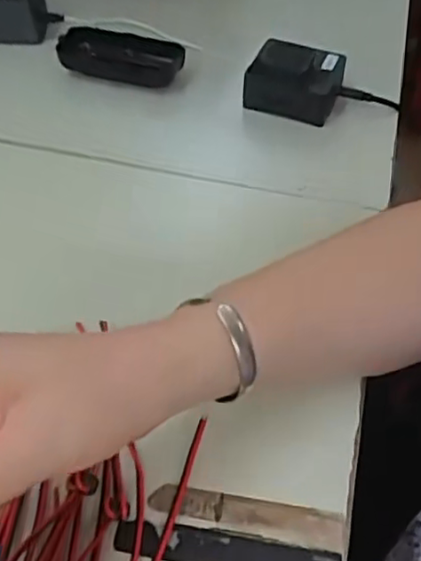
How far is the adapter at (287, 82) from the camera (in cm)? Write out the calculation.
Endpoints: (245, 70), (338, 93)
Physical span: about 8.4 cm
Apparent span = sqrt((338 - 245)^2 + (93 - 70)^2) = 96 px
Focal length: about 610 px
Distance from the camera = focal length * physical span / apparent span = 610 * 8.4 / 96 = 53.4 cm
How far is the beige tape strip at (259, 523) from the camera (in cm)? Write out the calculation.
Endpoints: (147, 499), (346, 534)
Physical span: about 10.5 cm
Apparent span = sqrt((346 - 147)^2 + (534 - 499)^2) = 202 px
Distance from the camera = focal length * physical span / apparent span = 610 * 10.5 / 202 = 31.7 cm
